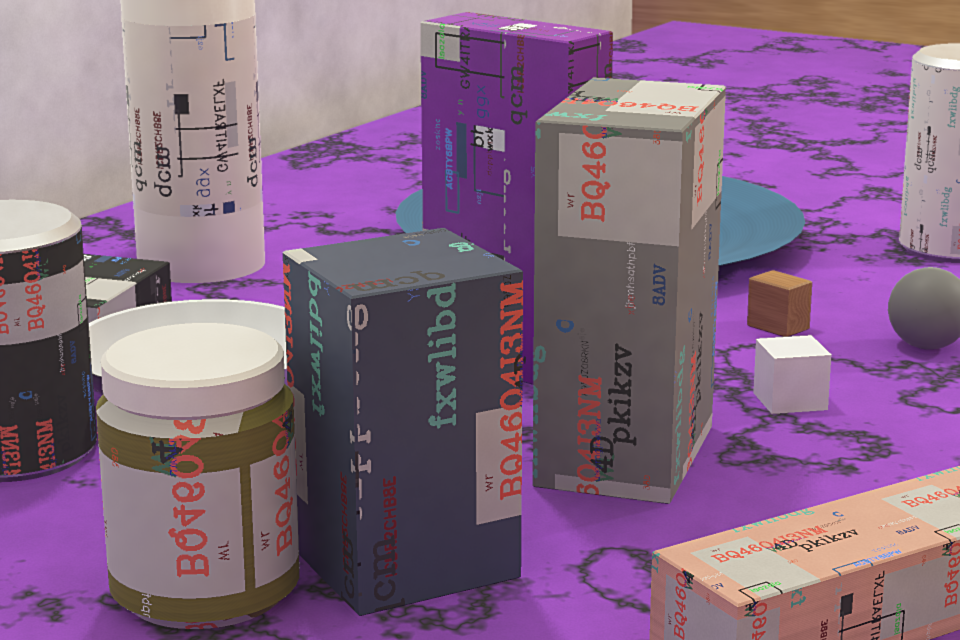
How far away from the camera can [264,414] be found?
679 mm

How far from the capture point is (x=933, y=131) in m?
1.108

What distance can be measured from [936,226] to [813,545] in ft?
1.624

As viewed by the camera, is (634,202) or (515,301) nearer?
(515,301)

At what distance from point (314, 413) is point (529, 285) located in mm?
230

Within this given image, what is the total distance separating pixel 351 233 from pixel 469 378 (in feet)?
1.663

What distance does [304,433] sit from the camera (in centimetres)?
72.5

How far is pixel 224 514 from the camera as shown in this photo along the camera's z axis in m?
0.676

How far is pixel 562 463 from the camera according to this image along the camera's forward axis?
2.650 feet

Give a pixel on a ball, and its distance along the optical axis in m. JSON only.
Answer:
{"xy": [926, 308], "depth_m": 0.959}

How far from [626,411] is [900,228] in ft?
1.388

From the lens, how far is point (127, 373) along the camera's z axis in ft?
2.195

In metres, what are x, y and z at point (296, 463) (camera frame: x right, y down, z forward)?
(-0.072, 0.056, 0.738)

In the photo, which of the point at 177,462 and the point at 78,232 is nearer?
the point at 177,462

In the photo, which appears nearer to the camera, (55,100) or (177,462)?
(177,462)

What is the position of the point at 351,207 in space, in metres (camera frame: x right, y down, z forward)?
(-0.085, -0.075, 1.249)

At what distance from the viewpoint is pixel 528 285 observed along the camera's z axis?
0.919 meters

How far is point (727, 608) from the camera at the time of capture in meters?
0.634
